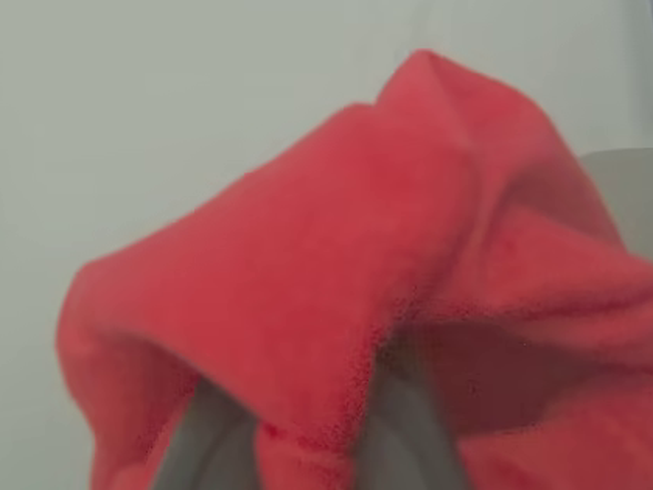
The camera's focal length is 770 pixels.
From the lens, point 139,61 is about 52.2 centimetres away.
From the lens, point 286,56 is about 59.8 centimetres away.
From the lens, point 97,11 is about 49.9 centimetres away.
From the lens, point 153,84 is about 53.0 centimetres away.
From the lens, point 14,347 is about 49.1 centimetres away.
